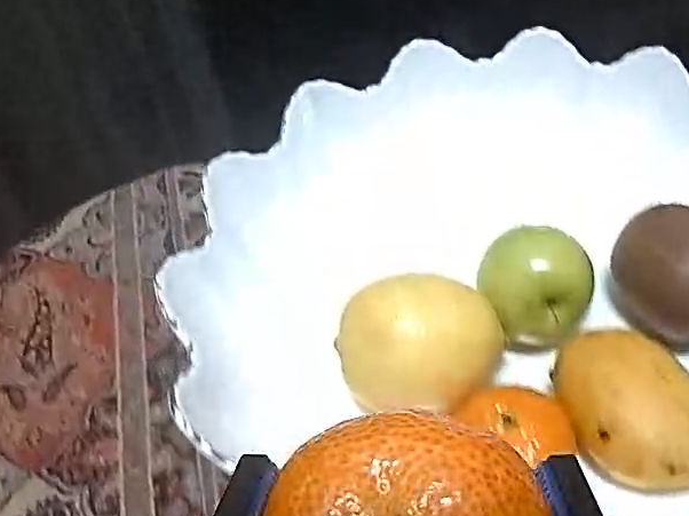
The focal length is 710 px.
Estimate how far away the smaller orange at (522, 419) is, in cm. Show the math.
Physical size ~ 4.0 cm
Endpoints: (478, 391), (573, 452)
Apparent size = sqrt((573 - 478)**2 + (452 - 391)**2) = 113 px
Depth = focal length * physical size / apparent size = 710 * 4.0 / 113 = 25.1 cm
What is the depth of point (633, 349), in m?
0.25
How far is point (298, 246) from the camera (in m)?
0.31
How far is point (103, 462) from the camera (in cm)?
28.4
